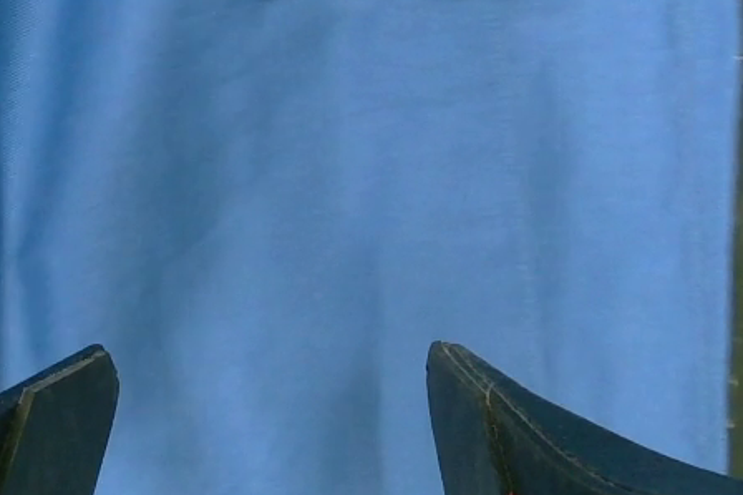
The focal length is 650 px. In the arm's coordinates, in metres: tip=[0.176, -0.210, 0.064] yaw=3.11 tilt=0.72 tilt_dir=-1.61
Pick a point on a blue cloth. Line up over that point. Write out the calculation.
Blue cloth: pixel (264, 133)
Where the gripper would land: (274, 316)
Error right in the image: about -0.002 m
Error up in the image: about 0.053 m
Image right, in the arm's axes = (cos(yaw), sin(yaw)) = (cos(3.11), sin(3.11)) = (-1.000, 0.032)
Image up, in the arm's axes = (-sin(yaw), cos(yaw)) = (-0.032, -1.000)
Move = error right * image right + error up * image up = -0.002 * (-1.000, 0.032) + 0.053 * (-0.032, -1.000) = (0.000, -0.053) m
New position = tip + move = (0.176, -0.210) + (0.000, -0.053) = (0.176, -0.263) m
Distance to move = sqrt(0.000^2 + (-0.053)^2) = 0.053 m
Lined up to begin with (within 0.02 m)? 0.053 >= 0.02, so no
